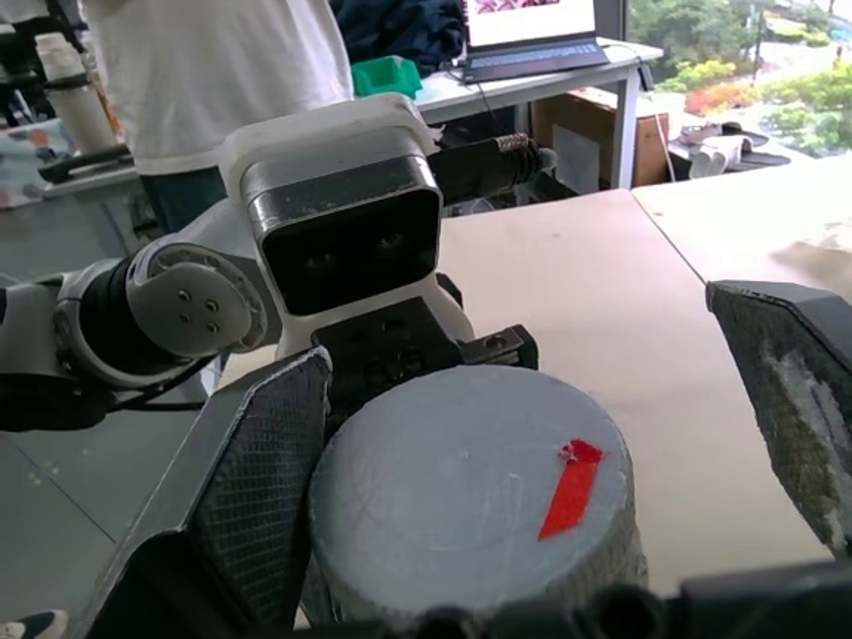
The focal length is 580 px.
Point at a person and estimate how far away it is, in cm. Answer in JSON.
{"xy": [221, 33], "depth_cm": 91.6}
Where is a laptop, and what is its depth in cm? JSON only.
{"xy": [525, 3], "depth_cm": 138.7}
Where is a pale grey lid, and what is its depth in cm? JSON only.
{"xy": [475, 497], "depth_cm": 8.1}
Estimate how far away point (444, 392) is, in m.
0.093
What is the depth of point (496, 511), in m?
0.078
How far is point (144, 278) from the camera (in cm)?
23.8
